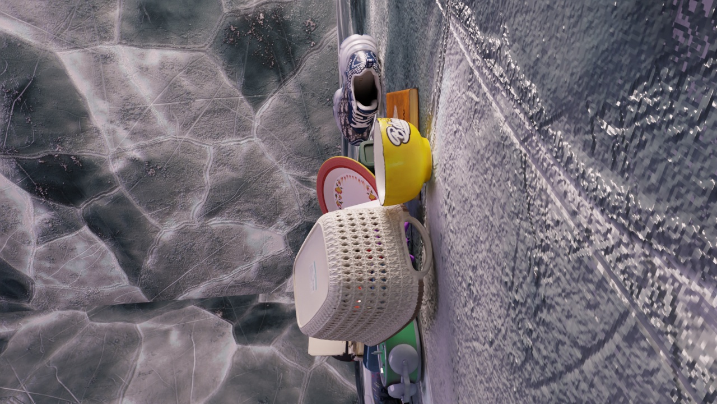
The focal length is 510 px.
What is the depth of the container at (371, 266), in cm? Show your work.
Edge pixels: (365, 208), (366, 345)
Physical size across the view ≈ 20.5 cm
Apparent size = √((366 − 365)² + (345 − 208)²) = 137 px
Depth = focal length × physical size ÷ apparent size = 510 × 20.5 ÷ 137 = 76.3 cm
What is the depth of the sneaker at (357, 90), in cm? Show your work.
Edge pixels: (366, 34), (351, 145)
Physical size across the view ≈ 24.7 cm
Apparent size = √((366 − 351)² + (145 − 34)²) = 112 px
Depth = focal length × physical size ÷ apparent size = 510 × 24.7 ÷ 112 = 112.5 cm
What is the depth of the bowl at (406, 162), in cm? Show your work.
Edge pixels: (396, 118), (400, 204)
Physical size across the view ≈ 11.4 cm
Apparent size = √((400 − 396)² + (204 − 118)²) = 86 px
Depth = focal length × physical size ÷ apparent size = 510 × 11.4 ÷ 86 = 67.6 cm
